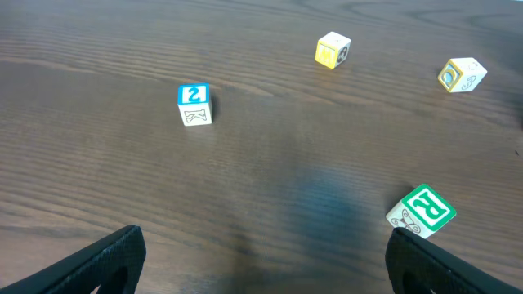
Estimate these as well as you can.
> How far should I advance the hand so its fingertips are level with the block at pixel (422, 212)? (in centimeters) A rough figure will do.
8 cm
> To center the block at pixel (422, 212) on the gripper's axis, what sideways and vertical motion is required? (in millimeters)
right: 115 mm / down: 54 mm
